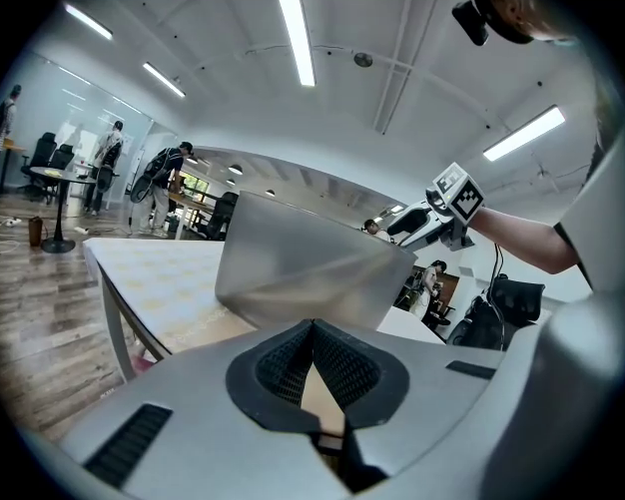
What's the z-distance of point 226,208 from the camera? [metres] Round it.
The estimated depth of point 226,208 from the camera is 2.3 m.
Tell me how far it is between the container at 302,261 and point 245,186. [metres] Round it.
In the real scene, the container at 302,261 and point 245,186 are separated by 6.5 m, point to point.
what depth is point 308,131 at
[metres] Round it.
Measured from the camera, point 308,131 is 3.0 m away.
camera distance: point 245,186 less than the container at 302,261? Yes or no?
No
